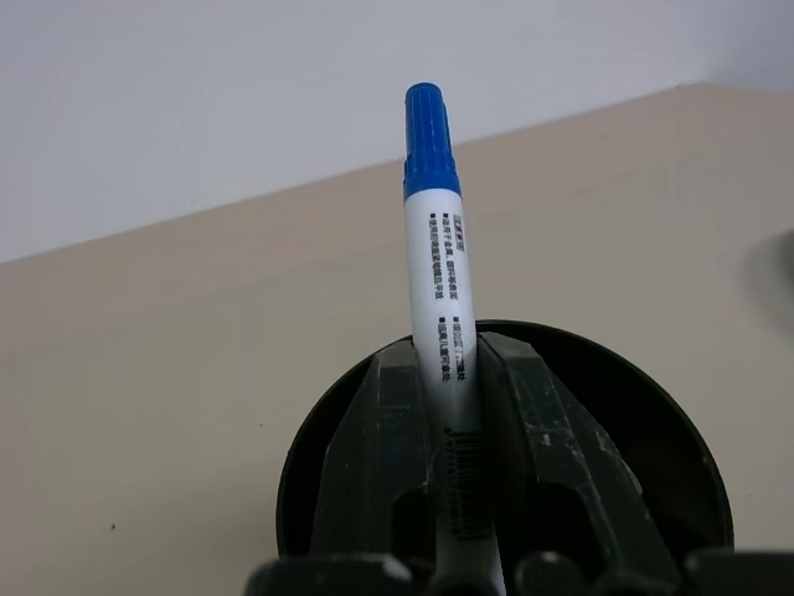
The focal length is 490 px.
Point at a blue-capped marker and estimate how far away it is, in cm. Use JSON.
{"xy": [442, 307], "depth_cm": 9.6}
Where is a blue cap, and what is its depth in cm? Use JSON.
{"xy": [428, 162], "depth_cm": 11.1}
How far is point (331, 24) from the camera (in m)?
0.500
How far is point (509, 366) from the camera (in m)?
0.077
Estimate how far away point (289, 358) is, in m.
0.309
